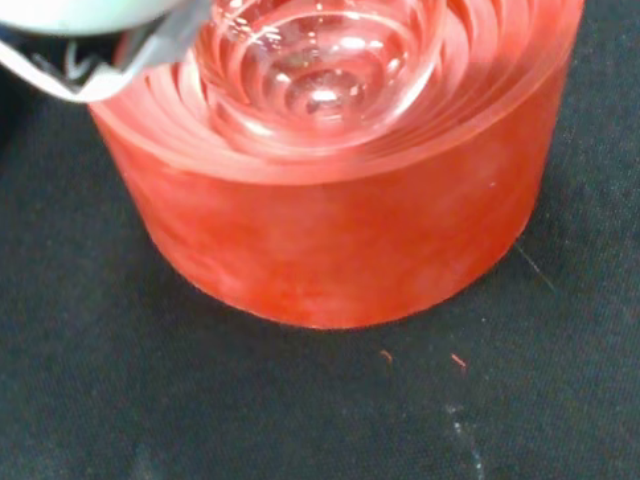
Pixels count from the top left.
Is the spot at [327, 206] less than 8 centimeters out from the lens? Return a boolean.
False
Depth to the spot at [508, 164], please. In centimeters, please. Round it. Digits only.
14
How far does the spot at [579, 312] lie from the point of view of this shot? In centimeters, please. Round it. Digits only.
16
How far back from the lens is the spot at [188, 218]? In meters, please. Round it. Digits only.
0.14
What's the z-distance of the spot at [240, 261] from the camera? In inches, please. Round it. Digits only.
6
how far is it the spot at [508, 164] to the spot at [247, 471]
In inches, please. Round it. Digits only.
3
